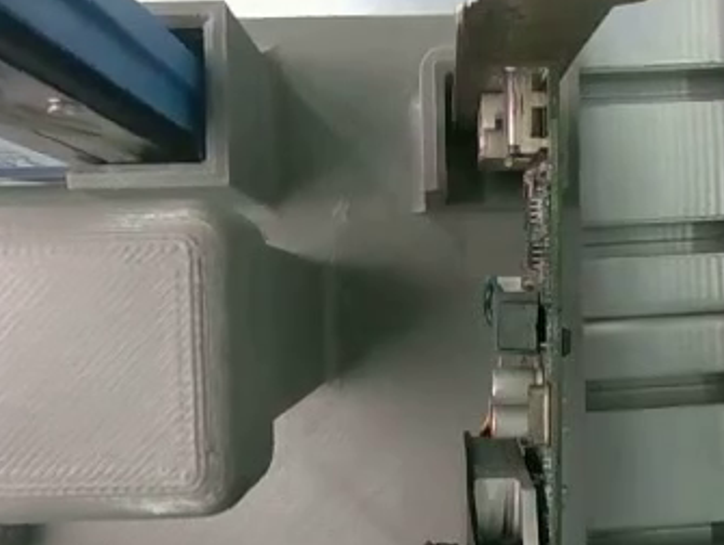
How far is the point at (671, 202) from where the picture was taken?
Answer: 216 millimetres
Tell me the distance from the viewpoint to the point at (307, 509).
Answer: 217 millimetres
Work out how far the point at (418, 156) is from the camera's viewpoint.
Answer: 216 millimetres
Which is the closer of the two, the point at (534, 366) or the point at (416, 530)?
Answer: The point at (534, 366)
